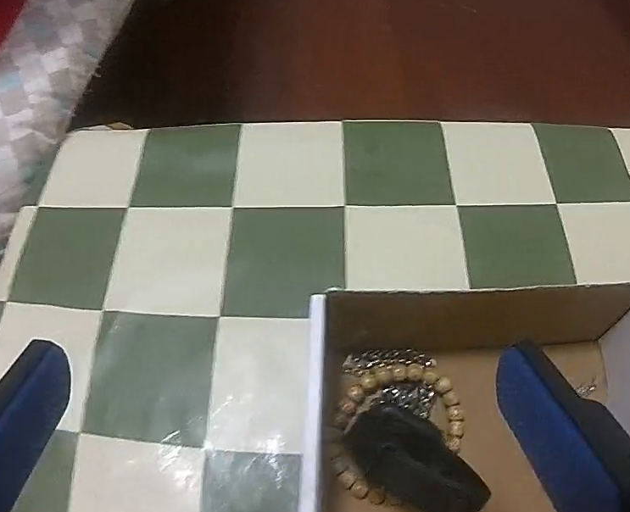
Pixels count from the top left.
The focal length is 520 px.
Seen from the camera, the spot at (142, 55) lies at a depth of 1.121 m.
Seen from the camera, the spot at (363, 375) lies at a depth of 0.279 m.
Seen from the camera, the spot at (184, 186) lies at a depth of 0.357 m.
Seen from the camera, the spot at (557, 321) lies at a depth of 0.259 m.
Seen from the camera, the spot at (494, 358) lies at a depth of 0.286 m.
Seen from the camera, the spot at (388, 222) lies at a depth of 0.336 m.
